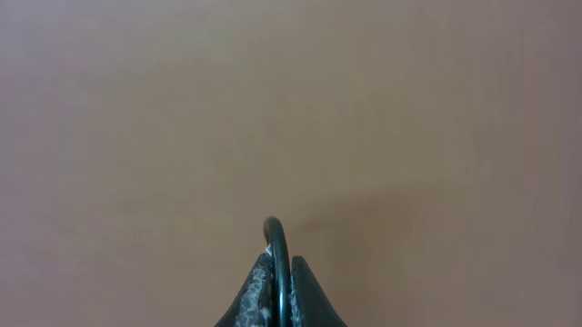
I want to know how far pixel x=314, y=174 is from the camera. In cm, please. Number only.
18.2

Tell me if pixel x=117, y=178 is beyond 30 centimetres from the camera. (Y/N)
N

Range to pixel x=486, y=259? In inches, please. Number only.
9.0

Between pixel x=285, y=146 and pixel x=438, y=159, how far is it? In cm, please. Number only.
9.8

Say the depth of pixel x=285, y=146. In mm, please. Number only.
172

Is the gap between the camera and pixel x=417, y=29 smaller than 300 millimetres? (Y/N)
Y

